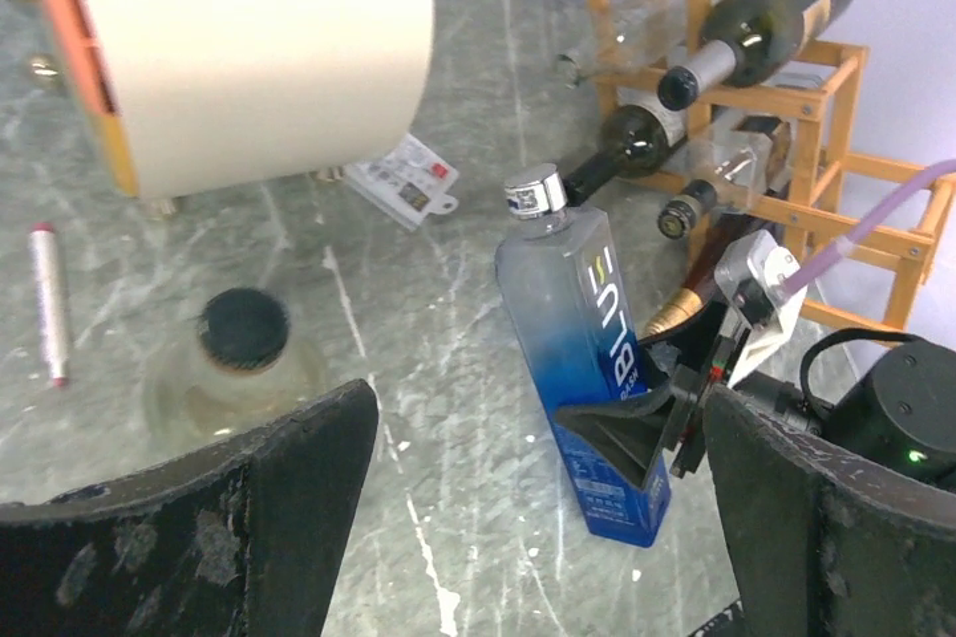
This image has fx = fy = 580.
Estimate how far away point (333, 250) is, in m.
0.47
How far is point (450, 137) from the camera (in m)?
0.56
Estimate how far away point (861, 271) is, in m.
0.77
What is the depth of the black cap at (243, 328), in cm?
20.0
